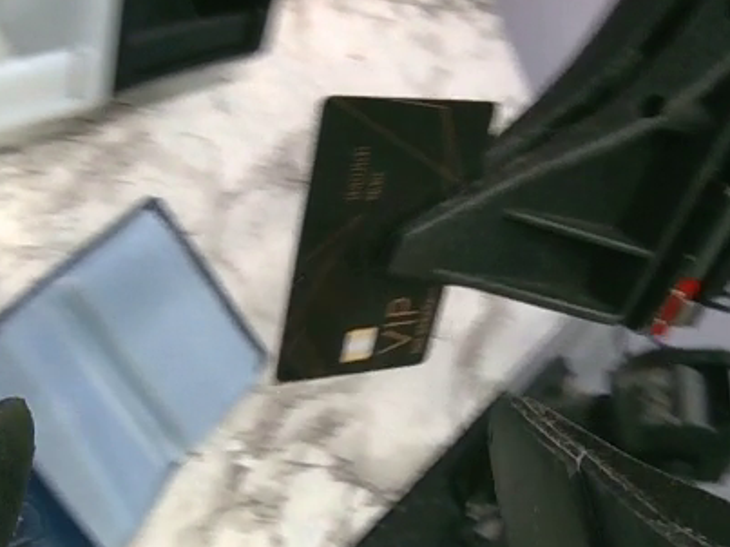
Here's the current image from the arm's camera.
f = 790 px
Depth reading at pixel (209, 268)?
around 38.8cm

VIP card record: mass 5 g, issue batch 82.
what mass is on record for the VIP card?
The recorded mass is 5 g.

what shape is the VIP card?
The VIP card is a rectangle.

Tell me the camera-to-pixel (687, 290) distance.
around 24.0cm

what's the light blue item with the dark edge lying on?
It's lying on a white surface with a grey-brown marble pattern.

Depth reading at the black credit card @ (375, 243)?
around 21.7cm

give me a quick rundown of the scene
A black gripper finger overlaps a black card with gold VIP lettering, above a marble-patterned surface. A light blue item with a dark edge lies on the left, and parts of a white and a black object show at the top left. More dark gripper parts fill the right side and lower corners, and the image is a bit blurry.

